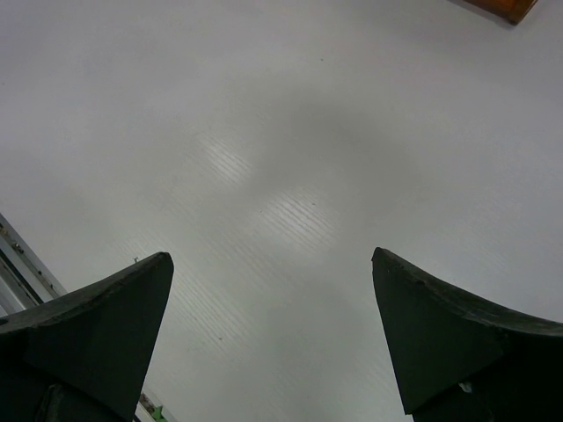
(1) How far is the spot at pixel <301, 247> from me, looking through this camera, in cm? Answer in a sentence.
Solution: Looking through the camera, the spot at pixel <301, 247> is about 31.9 centimeters away.
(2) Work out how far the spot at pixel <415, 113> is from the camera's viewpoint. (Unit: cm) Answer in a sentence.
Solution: Measured from the camera, the spot at pixel <415, 113> is 33.0 centimeters away.
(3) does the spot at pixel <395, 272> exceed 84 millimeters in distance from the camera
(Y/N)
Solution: Y
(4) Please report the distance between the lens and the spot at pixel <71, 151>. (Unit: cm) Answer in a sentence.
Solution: The camera is separated from the spot at pixel <71, 151> by 39.3 centimeters.
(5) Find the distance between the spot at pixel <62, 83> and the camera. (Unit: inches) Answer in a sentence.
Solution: The spot at pixel <62, 83> has a depth from the camera of 16.6 inches.
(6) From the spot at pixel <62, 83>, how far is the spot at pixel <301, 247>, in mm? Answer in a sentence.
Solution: The actual distance between the spot at pixel <62, 83> and the spot at pixel <301, 247> is close to 360 millimeters.
